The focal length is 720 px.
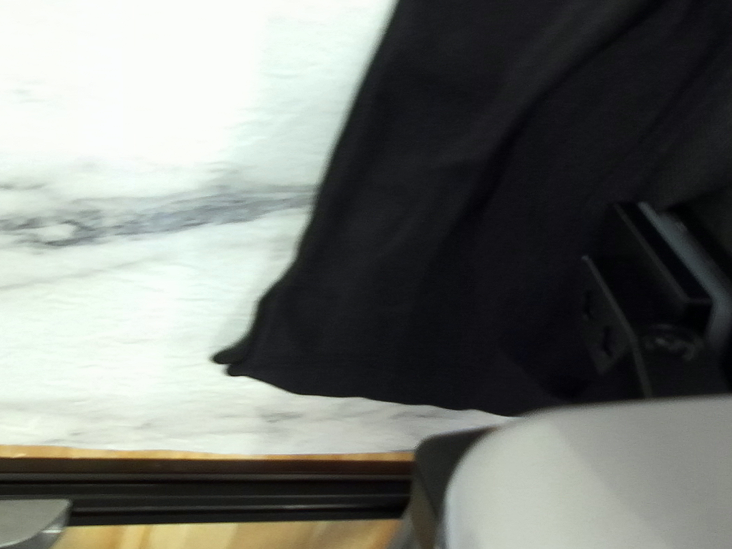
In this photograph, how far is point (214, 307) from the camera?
0.871ft

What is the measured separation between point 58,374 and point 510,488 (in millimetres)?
231

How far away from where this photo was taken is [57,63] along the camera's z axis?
195 mm

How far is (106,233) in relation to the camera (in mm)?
233

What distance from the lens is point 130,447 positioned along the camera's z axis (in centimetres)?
30.1

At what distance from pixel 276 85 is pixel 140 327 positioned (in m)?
0.10

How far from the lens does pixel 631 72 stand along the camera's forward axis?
0.722 feet

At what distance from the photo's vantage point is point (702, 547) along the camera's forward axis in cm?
6.7

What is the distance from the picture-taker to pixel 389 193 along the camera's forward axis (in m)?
0.24

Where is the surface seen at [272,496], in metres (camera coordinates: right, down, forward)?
(-0.043, 0.101, 0.331)

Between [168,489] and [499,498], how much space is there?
0.27 metres

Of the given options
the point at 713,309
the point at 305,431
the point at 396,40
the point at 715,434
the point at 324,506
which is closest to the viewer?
the point at 715,434

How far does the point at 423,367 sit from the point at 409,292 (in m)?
0.04

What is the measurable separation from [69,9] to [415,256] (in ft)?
0.45

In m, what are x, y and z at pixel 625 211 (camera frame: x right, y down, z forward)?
(0.053, -0.013, 0.147)

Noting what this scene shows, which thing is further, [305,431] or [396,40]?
[305,431]

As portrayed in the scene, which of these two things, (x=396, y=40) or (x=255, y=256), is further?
(x=255, y=256)

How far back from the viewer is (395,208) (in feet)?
0.81

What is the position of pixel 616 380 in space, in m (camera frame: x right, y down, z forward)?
(0.040, 0.017, 0.116)

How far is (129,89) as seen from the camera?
205 millimetres

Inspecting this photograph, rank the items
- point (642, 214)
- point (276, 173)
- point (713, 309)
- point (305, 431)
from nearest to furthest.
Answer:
point (713, 309), point (642, 214), point (276, 173), point (305, 431)

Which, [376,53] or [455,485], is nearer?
[455,485]

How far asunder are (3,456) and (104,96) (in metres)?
0.16
